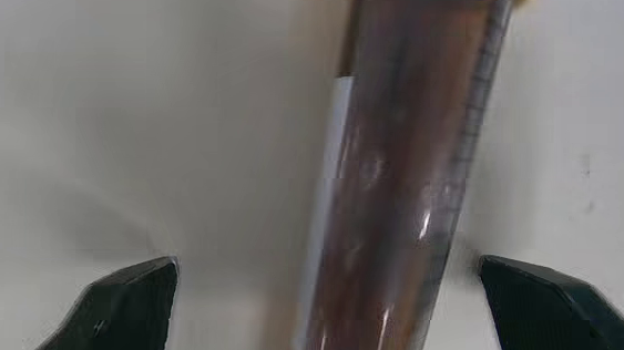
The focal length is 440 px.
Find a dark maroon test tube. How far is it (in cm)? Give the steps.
Pixel: (399, 220)
Edges: (315, 204), (457, 224)
Span in the image = √((457 − 315)² + (224 − 204)²) = 143 px
True span ≈ 2.8 cm
Distance = focal length × true span ÷ span in the image = 440 × 2.8 ÷ 143 = 8.6 cm
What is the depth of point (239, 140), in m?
0.10
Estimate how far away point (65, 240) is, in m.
0.11
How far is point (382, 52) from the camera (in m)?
0.08
